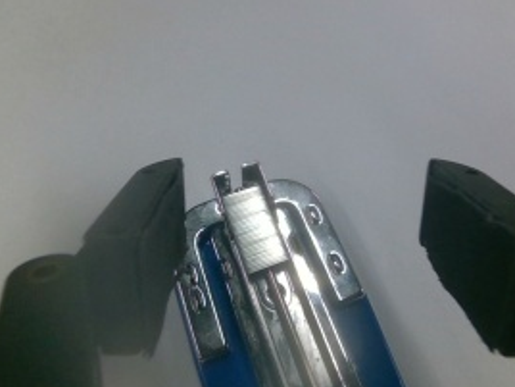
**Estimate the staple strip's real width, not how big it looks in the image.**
1.2 cm

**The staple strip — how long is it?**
2.3 cm

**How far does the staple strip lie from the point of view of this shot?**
11.8 cm

